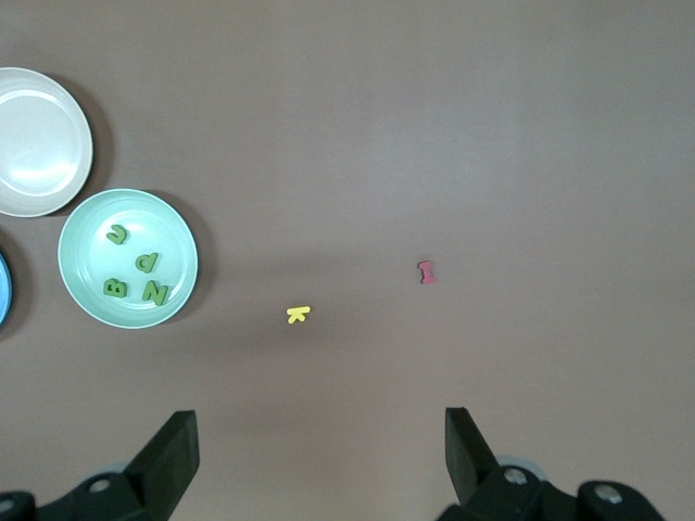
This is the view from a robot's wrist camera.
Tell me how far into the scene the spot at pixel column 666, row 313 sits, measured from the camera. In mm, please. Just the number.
607
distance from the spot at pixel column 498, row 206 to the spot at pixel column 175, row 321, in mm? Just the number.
500
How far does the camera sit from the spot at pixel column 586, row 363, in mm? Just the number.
620
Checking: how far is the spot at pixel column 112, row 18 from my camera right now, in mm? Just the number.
567
